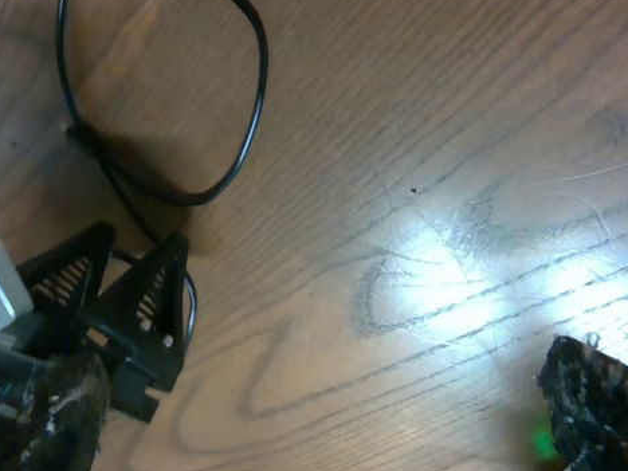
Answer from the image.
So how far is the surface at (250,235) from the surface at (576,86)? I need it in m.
Roughly 0.192 meters

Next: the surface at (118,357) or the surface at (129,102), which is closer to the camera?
The surface at (118,357)

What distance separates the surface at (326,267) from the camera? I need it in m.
Roughly 0.272 meters

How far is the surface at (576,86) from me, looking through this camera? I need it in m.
Roughly 0.194 meters

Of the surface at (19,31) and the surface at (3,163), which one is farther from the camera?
The surface at (3,163)

